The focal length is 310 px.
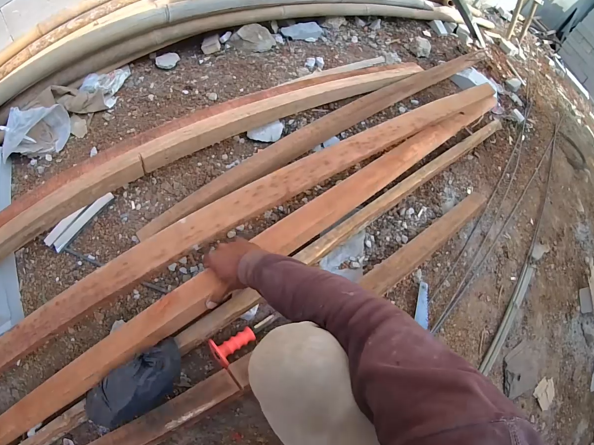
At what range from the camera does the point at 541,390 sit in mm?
707

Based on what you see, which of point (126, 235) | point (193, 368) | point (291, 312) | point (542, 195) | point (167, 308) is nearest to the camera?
point (291, 312)

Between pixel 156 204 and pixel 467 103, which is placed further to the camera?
pixel 467 103

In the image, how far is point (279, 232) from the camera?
0.622 meters

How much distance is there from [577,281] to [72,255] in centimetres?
194.9

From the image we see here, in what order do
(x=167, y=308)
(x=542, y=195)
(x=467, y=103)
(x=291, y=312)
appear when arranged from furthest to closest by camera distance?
(x=542, y=195) → (x=467, y=103) → (x=167, y=308) → (x=291, y=312)

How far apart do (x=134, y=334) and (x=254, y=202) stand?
351 millimetres

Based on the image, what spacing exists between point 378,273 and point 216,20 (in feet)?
3.192

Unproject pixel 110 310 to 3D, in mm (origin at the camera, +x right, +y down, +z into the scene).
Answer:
(-437, 198, 593)

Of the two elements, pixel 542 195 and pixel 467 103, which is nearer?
pixel 467 103

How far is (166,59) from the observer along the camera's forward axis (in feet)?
2.882

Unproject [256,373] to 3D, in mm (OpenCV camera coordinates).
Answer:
(-44, 163, 299)

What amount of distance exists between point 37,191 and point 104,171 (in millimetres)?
179

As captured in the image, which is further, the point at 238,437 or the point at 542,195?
the point at 542,195

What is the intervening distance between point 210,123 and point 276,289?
439 mm

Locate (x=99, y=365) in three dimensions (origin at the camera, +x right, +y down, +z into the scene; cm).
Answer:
(-38.2, 26.5, 44.5)

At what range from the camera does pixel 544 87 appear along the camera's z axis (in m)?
1.759

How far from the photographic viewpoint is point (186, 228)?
0.561 meters

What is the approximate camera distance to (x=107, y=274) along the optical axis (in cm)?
49.4

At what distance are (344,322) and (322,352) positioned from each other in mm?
51

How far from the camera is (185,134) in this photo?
2.099 ft

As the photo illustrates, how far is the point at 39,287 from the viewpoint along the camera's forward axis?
22.37 inches

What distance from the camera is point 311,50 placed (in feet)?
3.501
